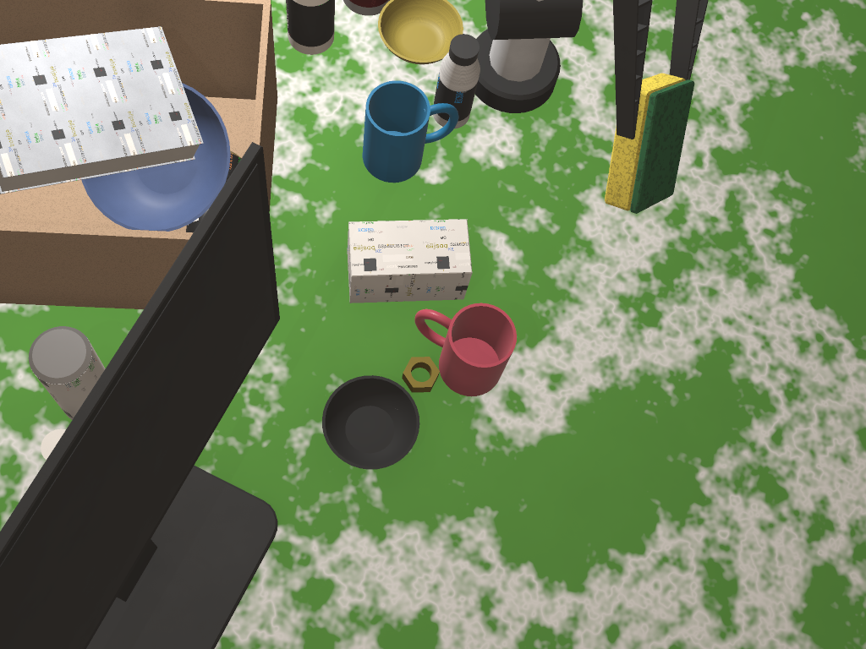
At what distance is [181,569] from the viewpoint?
0.99 metres

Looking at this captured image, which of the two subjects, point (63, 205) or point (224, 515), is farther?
point (63, 205)

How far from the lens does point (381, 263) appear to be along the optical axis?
1.05m

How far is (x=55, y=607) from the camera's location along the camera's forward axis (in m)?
0.74

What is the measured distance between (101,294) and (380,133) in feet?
1.05

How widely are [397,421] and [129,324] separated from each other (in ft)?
0.94

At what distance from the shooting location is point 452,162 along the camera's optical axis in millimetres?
1181

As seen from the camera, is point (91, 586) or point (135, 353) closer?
point (135, 353)

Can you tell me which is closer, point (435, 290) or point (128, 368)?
point (128, 368)

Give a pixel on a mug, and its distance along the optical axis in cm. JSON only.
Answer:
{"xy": [400, 117], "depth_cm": 115.6}

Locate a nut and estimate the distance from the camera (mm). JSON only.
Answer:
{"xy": [423, 364], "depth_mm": 1080}

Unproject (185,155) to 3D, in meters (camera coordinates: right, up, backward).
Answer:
(-0.235, 0.161, -1.019)

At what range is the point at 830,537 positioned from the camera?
1.07m

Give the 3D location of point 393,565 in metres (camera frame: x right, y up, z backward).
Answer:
(-0.037, -0.229, -1.015)

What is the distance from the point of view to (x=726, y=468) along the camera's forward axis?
1.08 m

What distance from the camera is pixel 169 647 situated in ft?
3.15

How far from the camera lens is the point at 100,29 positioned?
1067mm

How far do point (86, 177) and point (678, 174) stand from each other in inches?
24.96

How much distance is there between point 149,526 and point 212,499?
133mm
